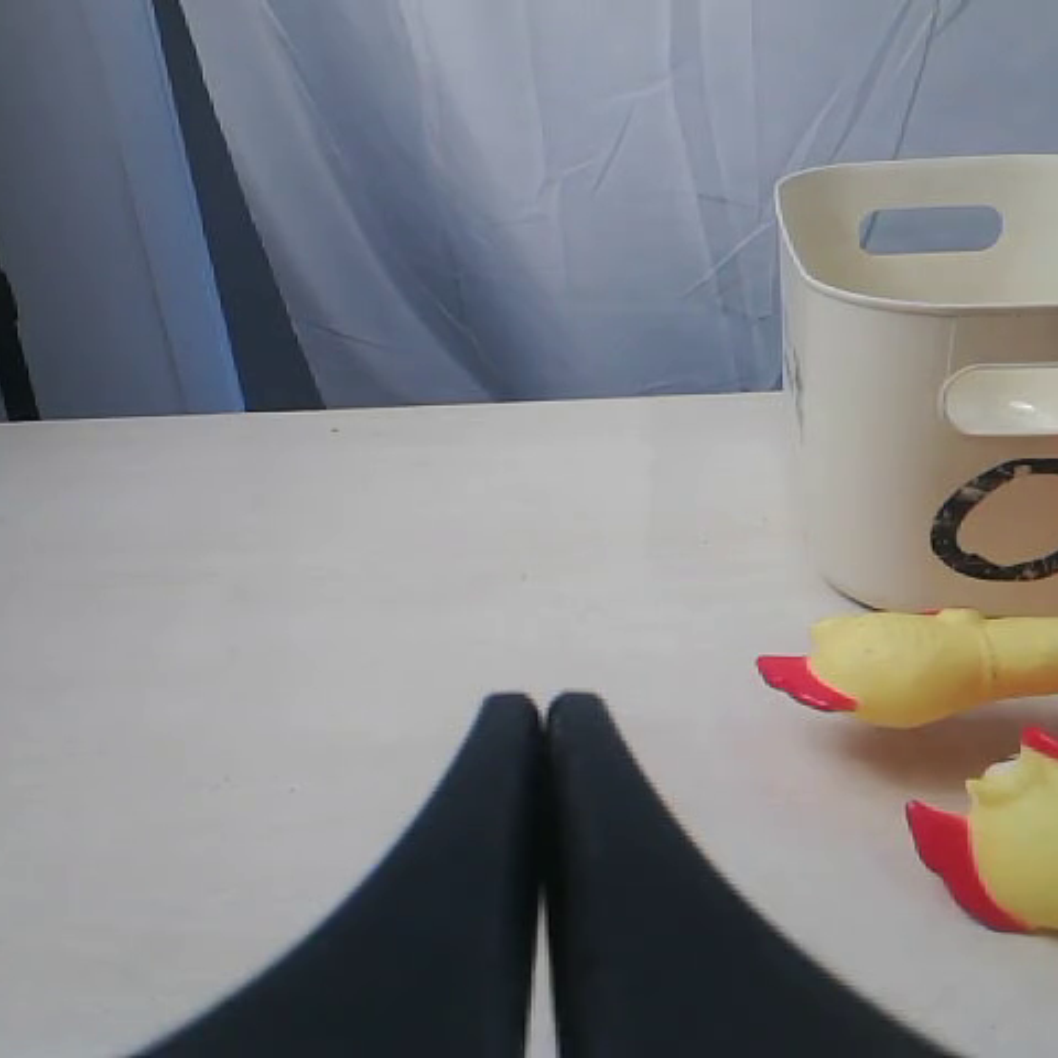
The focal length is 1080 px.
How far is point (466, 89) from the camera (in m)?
0.791
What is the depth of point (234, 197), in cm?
94.4
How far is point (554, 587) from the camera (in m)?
0.515
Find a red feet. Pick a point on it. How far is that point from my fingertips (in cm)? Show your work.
Where the fingertips would meet: pixel (550, 768), depth ≈ 12.0 cm
Red feet: pixel (785, 673), depth ≈ 38.4 cm
Ahead = object depth − fingertip depth = 38.4 − 12.0 = 26.4 cm
Right of the fingertips ≈ 8.7 cm
Down from the fingertips ≈ 3.7 cm
Total distance = √(ahead² + right² + down²) = √(26.4² + 8.7² + 3.7²) = 28.0 cm
